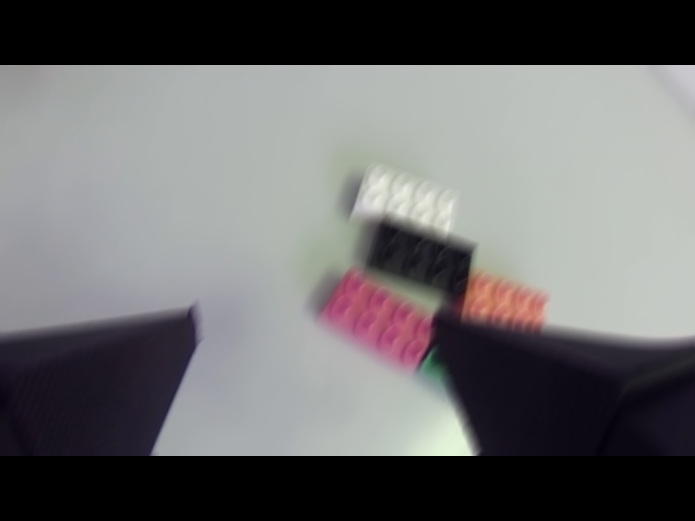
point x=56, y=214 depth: 0.215 m
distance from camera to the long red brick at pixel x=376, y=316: 0.214 m
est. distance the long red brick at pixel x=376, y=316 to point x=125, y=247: 0.164 m
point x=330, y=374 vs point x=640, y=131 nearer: point x=330, y=374
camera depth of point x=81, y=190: 0.224 m
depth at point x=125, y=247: 0.219 m
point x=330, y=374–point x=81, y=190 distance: 0.214 m
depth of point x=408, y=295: 0.242 m
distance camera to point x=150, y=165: 0.239 m
